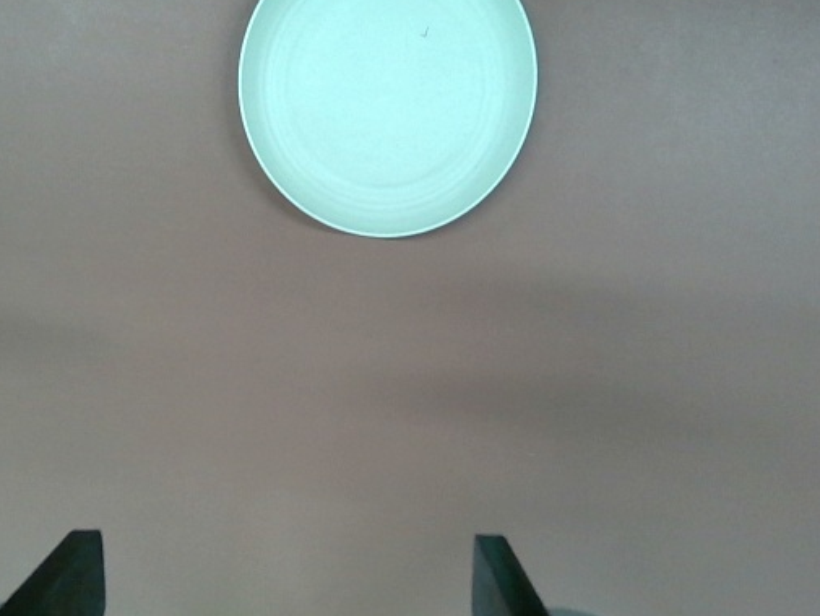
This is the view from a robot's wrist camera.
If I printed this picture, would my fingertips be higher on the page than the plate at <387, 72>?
No.
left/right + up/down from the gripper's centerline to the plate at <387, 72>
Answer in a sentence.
You point straight at the plate at <387, 72> after moving 5.4 cm to the right and 21.3 cm up.
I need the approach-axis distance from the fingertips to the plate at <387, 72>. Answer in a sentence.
Depth-wise, along the approach, the plate at <387, 72> lies in front of the fingers by 35.0 cm.
